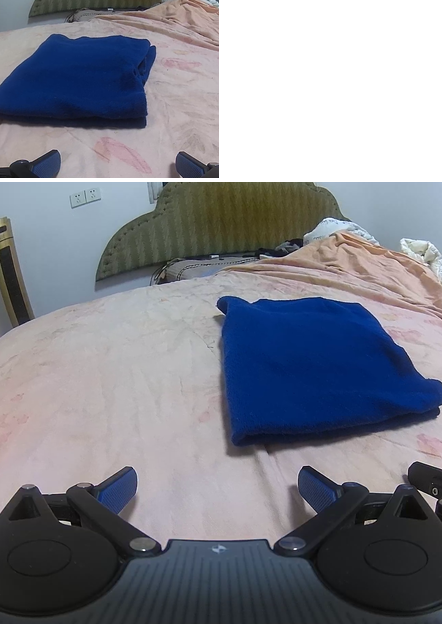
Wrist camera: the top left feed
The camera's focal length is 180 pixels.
> How much distance separates the camera from the spot at pixel (x=124, y=46)? Answer in a sentence.
From the viewpoint of this photo, the spot at pixel (x=124, y=46) is 32.8cm away.
> What is the depth value of the spot at pixel (x=108, y=58)? Answer in a sentence.
The estimated depth of the spot at pixel (x=108, y=58) from the camera is 27.9cm.
> How much distance separates the camera from the spot at pixel (x=29, y=105)? Answer in a sentence.
The estimated depth of the spot at pixel (x=29, y=105) from the camera is 19.1cm.
> The spot at pixel (x=201, y=110) is how far from the camera? Answer in a sentence.
The camera sees the spot at pixel (x=201, y=110) at a depth of 20.9cm.
> At what distance from the camera does the spot at pixel (x=215, y=165) appear? Answer in a sentence.
Along the camera's viewing axis, the spot at pixel (x=215, y=165) is 8.0cm out.
> In the actual world, the spot at pixel (x=28, y=8) is how far from the spot at pixel (x=201, y=110)? Answer in a sentence.
The vector from the spot at pixel (x=28, y=8) to the spot at pixel (x=201, y=110) has a length of 157.5cm.
